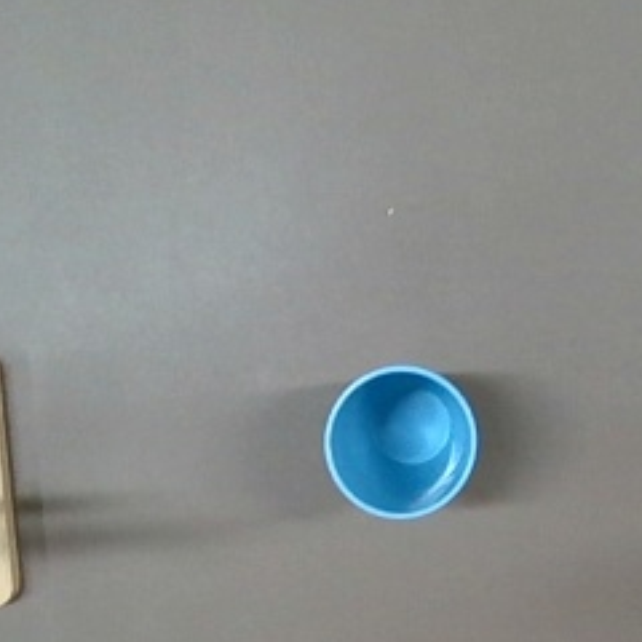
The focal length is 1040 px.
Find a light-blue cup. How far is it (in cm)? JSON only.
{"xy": [402, 432], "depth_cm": 63.1}
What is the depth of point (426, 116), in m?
0.61
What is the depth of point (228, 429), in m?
0.64
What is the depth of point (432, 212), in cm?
62.2
